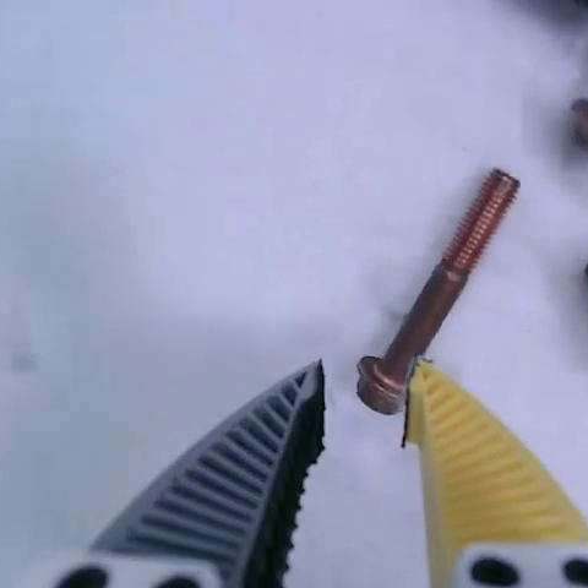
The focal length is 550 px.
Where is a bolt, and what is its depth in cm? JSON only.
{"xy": [444, 279], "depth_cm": 15.0}
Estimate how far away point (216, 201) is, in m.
0.163
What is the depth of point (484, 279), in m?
0.159
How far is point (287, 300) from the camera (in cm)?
17.0
